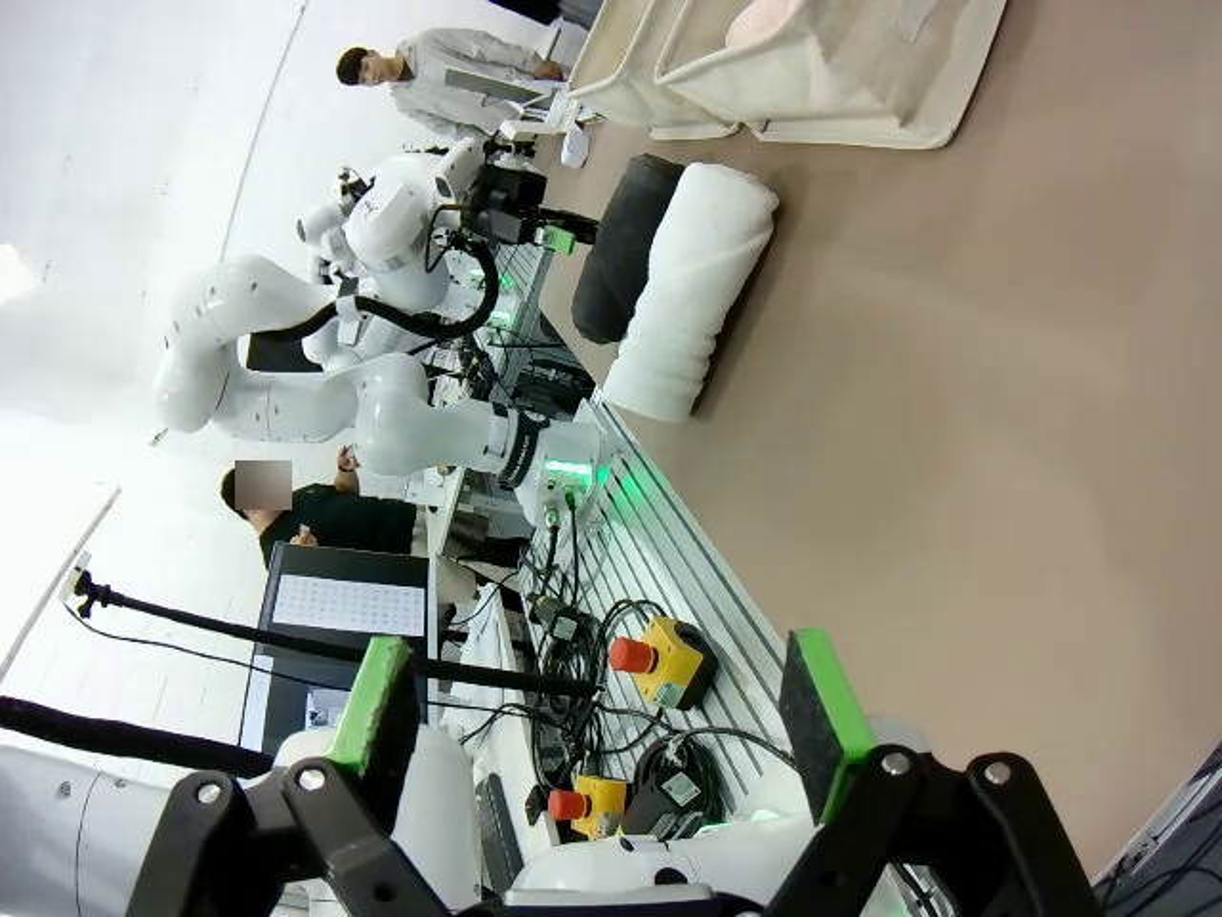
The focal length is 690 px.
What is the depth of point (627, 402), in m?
0.579
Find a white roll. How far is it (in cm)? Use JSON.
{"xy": [715, 230], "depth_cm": 51.8}
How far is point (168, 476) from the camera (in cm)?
431.7
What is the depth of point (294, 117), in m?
3.880
